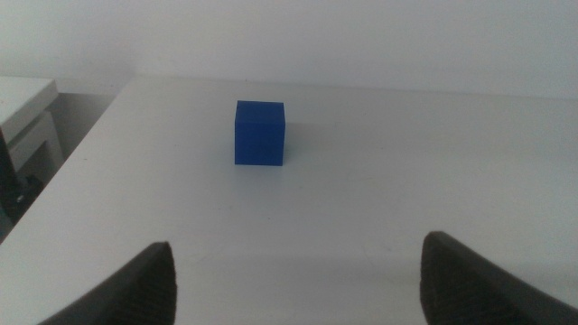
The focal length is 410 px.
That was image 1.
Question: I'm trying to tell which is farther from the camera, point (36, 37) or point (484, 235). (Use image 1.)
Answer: That would be point (36, 37).

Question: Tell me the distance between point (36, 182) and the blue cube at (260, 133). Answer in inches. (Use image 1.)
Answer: Somewhere around 10.8 inches.

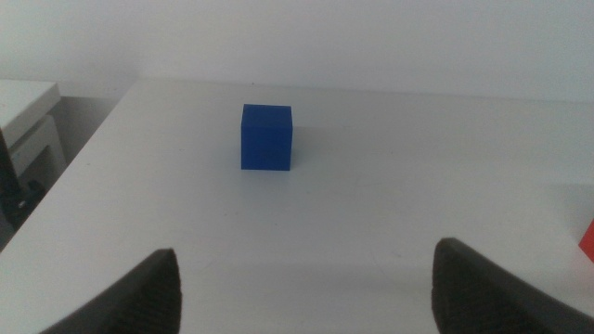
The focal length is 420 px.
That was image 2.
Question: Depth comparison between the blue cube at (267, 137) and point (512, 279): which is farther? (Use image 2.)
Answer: That's the blue cube at (267, 137).

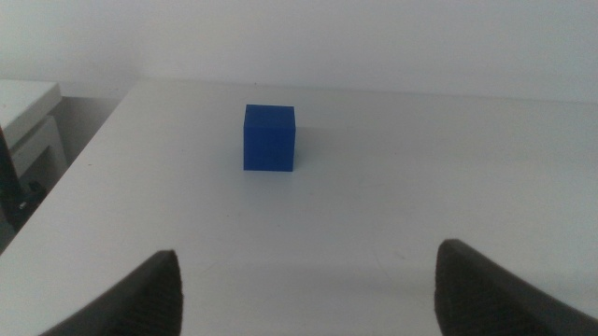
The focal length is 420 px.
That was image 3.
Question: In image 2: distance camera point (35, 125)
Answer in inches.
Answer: It's roughly 21.9 inches from the lens.

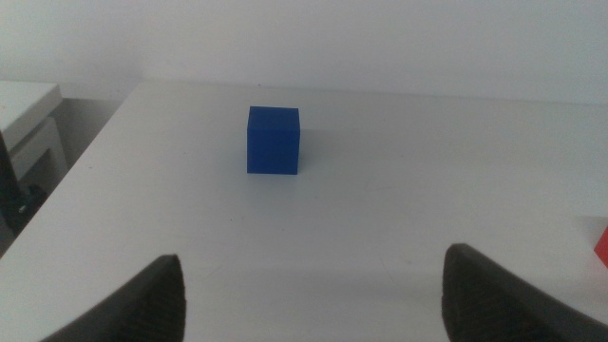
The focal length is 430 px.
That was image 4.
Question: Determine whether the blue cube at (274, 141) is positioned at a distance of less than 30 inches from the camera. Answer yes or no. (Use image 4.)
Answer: yes

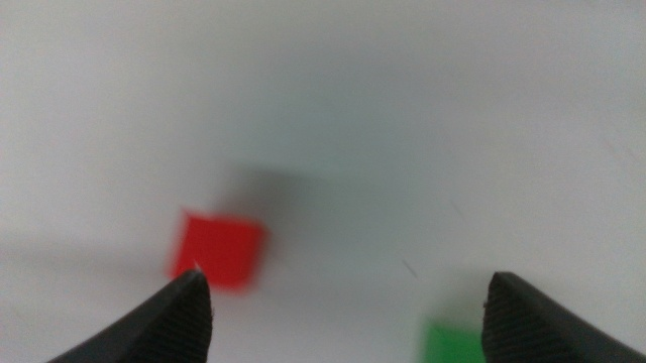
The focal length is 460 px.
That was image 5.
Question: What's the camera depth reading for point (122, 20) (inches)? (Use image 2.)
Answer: Somewhere near 22.8 inches.

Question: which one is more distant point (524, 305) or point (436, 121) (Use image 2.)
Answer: Point (436, 121), I'd say.

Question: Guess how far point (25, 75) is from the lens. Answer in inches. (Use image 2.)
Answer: 24.4 inches or so.

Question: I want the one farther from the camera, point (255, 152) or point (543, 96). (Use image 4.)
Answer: Farther: point (543, 96)

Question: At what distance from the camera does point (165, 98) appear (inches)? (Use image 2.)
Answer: Maybe 22.7 inches.

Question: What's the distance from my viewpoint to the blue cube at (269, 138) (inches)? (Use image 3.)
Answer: Roughly 16.3 inches from the viewpoint.

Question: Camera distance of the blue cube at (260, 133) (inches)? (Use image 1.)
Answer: 16.3 inches.

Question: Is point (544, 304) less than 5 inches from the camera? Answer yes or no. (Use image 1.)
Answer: yes

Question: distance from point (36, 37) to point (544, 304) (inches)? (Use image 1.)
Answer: Just about 27.1 inches.

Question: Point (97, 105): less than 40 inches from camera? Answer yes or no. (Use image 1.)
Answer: yes

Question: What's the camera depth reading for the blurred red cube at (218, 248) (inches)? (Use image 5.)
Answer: Roughly 11.5 inches.

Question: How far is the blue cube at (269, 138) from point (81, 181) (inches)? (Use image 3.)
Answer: approx 7.2 inches

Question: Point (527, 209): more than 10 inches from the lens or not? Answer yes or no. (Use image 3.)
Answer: yes

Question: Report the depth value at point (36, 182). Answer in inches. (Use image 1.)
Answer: Depth: 18.7 inches.

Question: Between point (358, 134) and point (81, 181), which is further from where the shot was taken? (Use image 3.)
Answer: My answer is point (358, 134).

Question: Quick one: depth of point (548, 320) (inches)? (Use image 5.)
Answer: About 3.6 inches from the camera.

